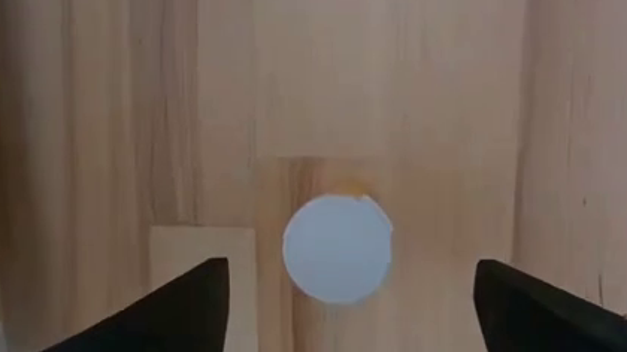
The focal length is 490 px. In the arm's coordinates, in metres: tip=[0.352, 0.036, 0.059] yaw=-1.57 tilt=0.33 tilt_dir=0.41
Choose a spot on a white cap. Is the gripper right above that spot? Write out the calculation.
White cap: pixel (338, 245)
Spot straight below the gripper: (365, 276)
Error right in the image ≈ -0.006 m
Error up in the image ≈ 0.008 m
Image right, in the arm's axes = (cos(yaw), sin(yaw)) = (cos(-1.57), sin(-1.57)) = (0.001, -1.000)
Image up, in the arm's axes = (-sin(yaw), cos(yaw)) = (1.000, 0.001)
Move = error right * image right + error up * image up = -0.006 * (0.001, -1.000) + 0.008 * (1.000, 0.001) = (0.008, 0.006) m
Goal = tip + move = (0.352, 0.036) + (0.008, 0.006) = (0.360, 0.042) m
Length of the move = sqrt(0.008^2 + 0.006^2) = 0.010 m
Lined up (within 0.02 m)? 0.010 < 0.02, so yes
